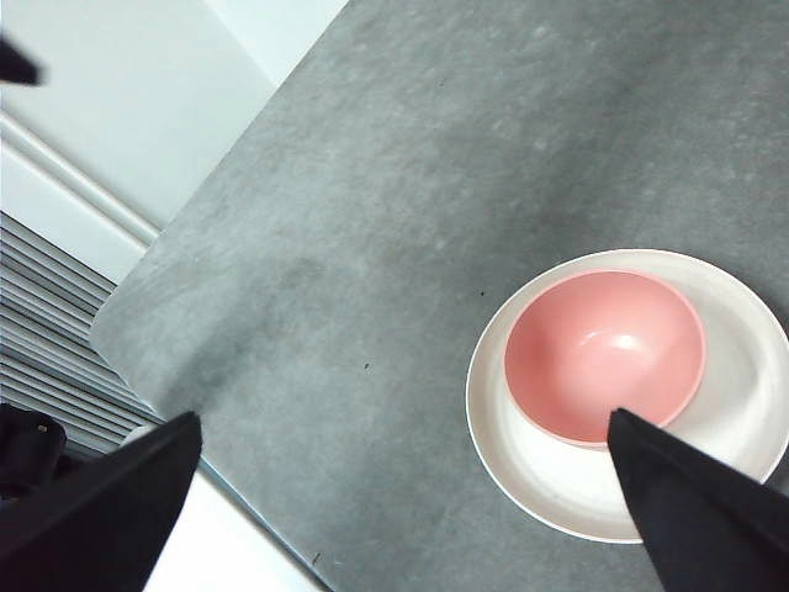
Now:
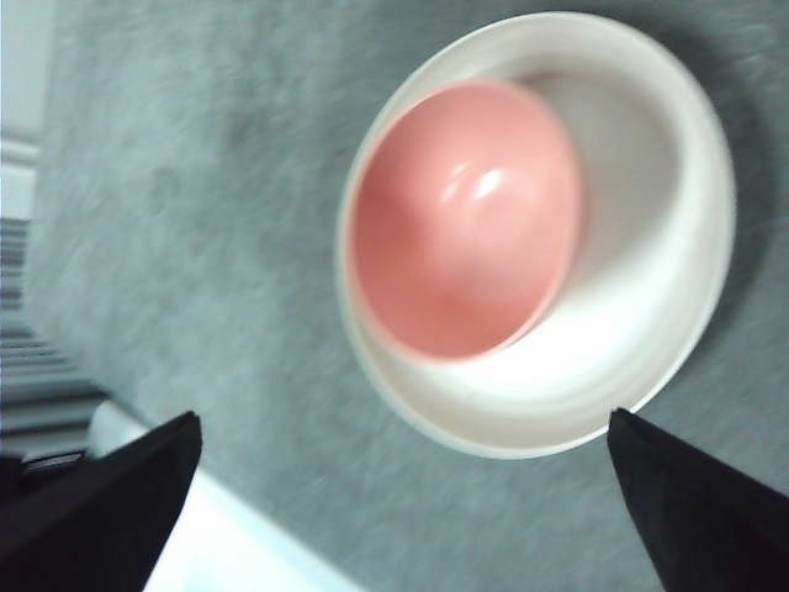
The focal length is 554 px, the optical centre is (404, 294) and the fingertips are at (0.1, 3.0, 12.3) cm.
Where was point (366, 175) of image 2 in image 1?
[531, 306]
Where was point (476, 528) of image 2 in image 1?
out of view
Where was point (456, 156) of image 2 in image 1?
[597, 318]
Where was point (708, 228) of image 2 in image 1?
[777, 417]
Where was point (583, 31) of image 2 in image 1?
[704, 272]
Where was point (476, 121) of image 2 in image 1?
[626, 298]
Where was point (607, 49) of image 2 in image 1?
[718, 289]
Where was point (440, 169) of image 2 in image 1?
[581, 324]
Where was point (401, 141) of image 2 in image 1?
[564, 293]
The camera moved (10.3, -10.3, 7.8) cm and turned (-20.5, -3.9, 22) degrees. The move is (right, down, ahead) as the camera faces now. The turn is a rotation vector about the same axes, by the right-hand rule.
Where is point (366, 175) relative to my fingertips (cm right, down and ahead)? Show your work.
Match in image 1: (531, 306)
Lens distortion: small
Without the rotation = (531, 306) rotated by (20.5, 3.9, -22) degrees = (537, 41)
Shift in x = 537 − 366 = 171 px
Pixels from centre = 537 − 404 = 133 px
Depth = (focal length × move right − pixels from centre × move ahead) / shift = (554 × 10.3 − 133 × 7.8) / 171 = (5706.2 − 1037.4) / 171 = 4668.8 / 171 = 27.3 cm
Right of the camera = (x − centre x) × depth / focal length = (366 − 404) × 27.3 / 554 = -1.9 cm
Down from the camera = (y − centre y) × depth / focal length = (175 − 294) × 27.3 / 554 = -5.9 cm
Offset = (right, down, depth) − fingertips = (-1.9, -5.9, 27.3) − (0.1, 3.0, 12.3) = (-2.0, -8.9, 15.0) cm
Between the fingers? no
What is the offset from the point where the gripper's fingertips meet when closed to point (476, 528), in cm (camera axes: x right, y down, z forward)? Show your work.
Match in image 1: out of view, so can't triangulate
Depth by eye ≈ 29.4 cm
Right of the camera = (x − centre x) × depth / focal length = (476 − 404) × 29.4 / 554 = 3.8 cm
Down from the camera = (y − centre y) × depth / focal length = (528 − 294) × 29.4 / 554 = 12.4 cm
Offset = (right, down, depth) − fingertips = (3.8, 12.4, 29.4) − (0.1, 3.0, 12.3) = (3.7, 9.4, 17.1) cm
Between the fingers? no
